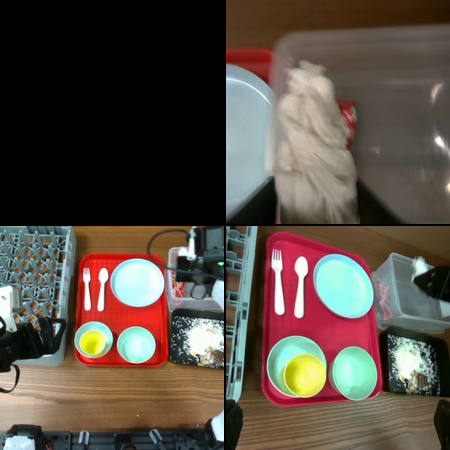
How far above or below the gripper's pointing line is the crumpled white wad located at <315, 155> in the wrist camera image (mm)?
Up: 21 mm.
